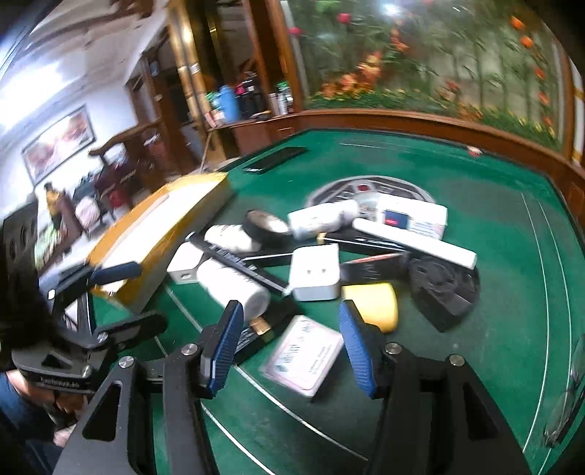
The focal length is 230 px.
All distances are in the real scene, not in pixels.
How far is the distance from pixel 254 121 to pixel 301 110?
357mm

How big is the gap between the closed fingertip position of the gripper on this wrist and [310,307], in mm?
68

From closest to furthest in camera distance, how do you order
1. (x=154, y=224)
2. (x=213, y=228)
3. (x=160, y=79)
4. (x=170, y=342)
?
(x=170, y=342), (x=213, y=228), (x=154, y=224), (x=160, y=79)

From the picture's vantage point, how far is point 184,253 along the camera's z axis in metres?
0.254

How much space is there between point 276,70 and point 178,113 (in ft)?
9.361

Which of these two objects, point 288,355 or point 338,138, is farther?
point 338,138

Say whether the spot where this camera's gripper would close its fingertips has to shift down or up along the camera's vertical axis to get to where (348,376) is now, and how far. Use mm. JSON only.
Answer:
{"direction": "down", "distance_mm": 57}

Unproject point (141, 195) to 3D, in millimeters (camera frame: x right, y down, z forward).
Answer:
(-2670, -899, 3280)

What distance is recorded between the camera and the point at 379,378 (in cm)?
6.3

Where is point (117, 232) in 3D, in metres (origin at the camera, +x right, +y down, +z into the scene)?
(-0.333, -0.025, 0.336)

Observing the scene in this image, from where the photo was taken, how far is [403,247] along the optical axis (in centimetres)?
19.8

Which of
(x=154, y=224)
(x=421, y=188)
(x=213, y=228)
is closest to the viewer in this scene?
(x=213, y=228)

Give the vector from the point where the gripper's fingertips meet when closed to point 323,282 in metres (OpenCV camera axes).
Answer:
(0.024, -0.007, 0.051)

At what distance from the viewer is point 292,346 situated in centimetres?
13.0

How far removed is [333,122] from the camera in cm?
128.9

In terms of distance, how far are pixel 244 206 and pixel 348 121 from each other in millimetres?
1190

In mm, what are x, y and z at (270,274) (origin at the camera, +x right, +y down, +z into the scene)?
(-20, 27, 210)

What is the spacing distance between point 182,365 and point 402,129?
135.7cm

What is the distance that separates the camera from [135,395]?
47 millimetres

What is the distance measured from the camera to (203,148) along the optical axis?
2.299 meters

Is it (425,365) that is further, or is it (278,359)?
(278,359)

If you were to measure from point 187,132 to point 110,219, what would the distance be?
212.0 centimetres

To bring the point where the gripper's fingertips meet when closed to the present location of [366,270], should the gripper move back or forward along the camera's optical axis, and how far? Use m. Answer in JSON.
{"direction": "forward", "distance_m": 0.031}

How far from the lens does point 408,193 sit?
303 mm

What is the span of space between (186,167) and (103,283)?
3.871m

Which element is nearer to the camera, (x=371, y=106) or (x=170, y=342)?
(x=170, y=342)

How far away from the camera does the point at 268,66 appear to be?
1302 millimetres
